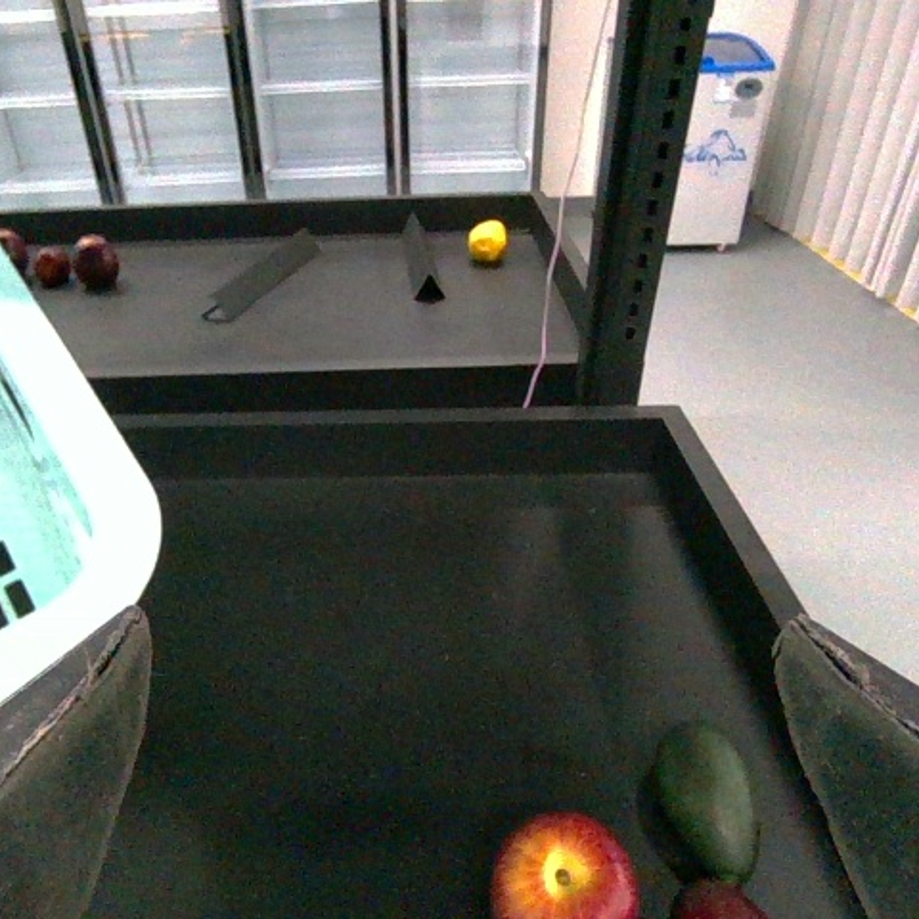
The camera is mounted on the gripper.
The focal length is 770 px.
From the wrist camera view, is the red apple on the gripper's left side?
no
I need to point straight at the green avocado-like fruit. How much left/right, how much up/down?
right 17.6 centimetres and down 33.2 centimetres
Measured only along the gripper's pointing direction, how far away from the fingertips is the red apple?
roughly 16.5 centimetres
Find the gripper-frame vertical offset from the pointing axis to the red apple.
down 31.6 centimetres
